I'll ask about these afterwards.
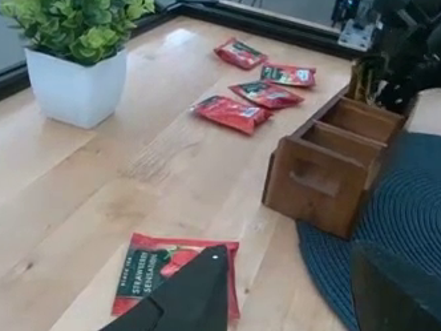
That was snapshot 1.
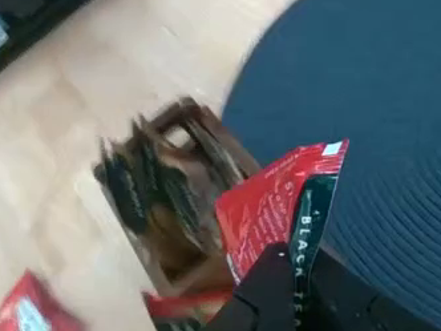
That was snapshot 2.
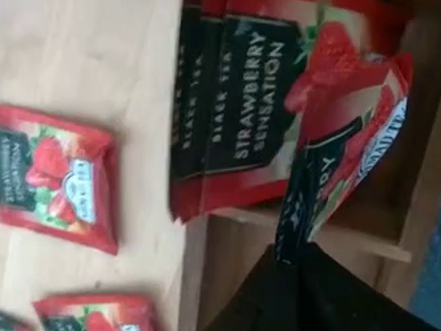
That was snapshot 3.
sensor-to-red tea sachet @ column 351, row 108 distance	10cm
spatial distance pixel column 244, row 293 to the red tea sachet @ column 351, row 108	5cm
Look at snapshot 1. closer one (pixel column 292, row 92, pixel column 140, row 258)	pixel column 140, row 258
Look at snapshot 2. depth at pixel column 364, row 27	30cm
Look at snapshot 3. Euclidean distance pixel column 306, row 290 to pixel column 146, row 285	15cm
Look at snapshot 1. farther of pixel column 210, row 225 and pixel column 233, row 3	pixel column 233, row 3
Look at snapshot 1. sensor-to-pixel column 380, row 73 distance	44cm
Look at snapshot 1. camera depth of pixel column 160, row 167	38cm
